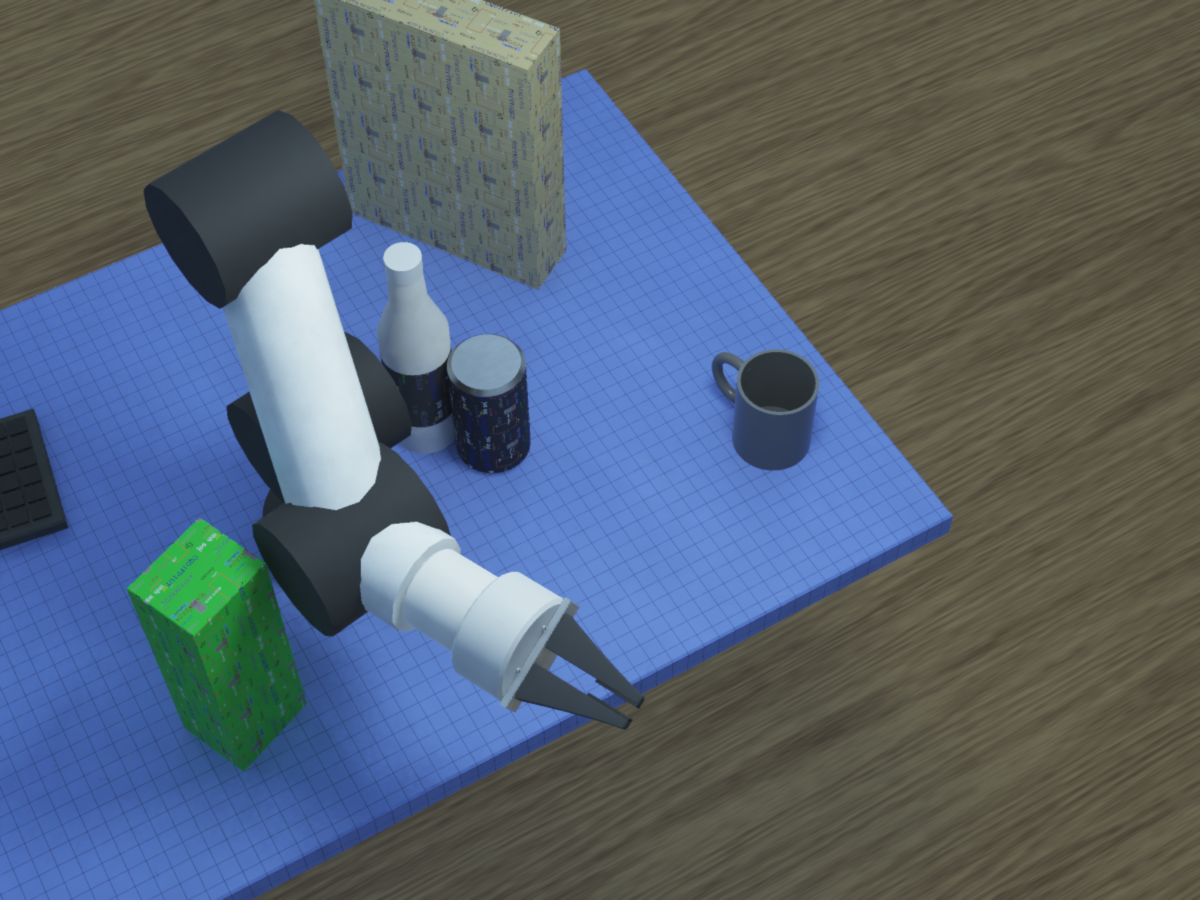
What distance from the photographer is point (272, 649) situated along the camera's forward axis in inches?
55.89

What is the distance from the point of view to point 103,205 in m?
2.972

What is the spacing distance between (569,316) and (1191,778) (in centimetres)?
115.5

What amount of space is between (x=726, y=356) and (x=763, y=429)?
0.250 ft

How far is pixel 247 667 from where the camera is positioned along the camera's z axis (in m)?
1.400

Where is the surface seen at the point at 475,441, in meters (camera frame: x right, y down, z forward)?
(-0.106, -0.007, 1.608)

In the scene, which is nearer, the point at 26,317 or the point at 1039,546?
the point at 26,317

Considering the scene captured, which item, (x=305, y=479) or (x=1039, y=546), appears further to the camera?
(x=1039, y=546)

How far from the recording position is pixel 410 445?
165.5 cm

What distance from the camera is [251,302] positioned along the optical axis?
1300 millimetres

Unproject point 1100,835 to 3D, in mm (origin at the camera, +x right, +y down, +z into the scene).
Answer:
(628, 483, 2358)

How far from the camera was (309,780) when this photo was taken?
1483 mm

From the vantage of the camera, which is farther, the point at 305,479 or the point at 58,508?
the point at 58,508

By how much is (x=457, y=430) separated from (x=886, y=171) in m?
1.563

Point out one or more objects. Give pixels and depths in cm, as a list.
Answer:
- box (219, 642): 134.4 cm
- can (489, 403): 155.9 cm

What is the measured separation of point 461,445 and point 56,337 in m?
0.410

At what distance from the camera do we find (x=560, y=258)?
1.788 metres

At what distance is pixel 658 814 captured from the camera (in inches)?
93.58
